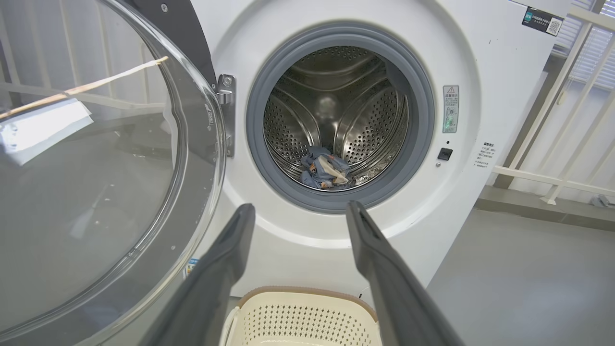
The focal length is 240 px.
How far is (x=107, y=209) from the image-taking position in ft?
0.79

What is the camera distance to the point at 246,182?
1.506 feet

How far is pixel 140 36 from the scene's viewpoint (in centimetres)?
20.1

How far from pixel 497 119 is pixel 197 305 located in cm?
49.4

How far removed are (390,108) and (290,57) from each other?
0.47m

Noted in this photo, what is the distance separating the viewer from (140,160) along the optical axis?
0.838ft

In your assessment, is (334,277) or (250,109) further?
(334,277)

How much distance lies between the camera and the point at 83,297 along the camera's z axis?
0.731ft

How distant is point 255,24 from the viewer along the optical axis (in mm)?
349

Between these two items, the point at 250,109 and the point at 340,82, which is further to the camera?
the point at 340,82

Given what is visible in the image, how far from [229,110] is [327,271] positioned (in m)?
0.40

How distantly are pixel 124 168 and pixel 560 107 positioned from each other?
1.74 meters

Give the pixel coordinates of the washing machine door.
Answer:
(96, 168)

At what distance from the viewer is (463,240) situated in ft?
3.30

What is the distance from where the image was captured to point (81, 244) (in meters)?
0.22

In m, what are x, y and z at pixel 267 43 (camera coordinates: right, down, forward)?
(-0.059, -0.190, 0.362)

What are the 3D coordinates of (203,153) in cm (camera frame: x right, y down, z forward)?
(-11.9, -1.6, 27.4)

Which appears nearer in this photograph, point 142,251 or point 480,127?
point 142,251
